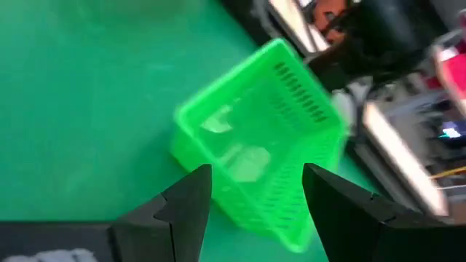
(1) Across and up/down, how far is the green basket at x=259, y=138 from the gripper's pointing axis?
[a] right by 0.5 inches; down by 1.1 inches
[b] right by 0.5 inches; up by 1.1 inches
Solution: a
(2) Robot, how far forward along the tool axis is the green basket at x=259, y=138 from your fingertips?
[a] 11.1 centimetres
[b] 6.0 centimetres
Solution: a
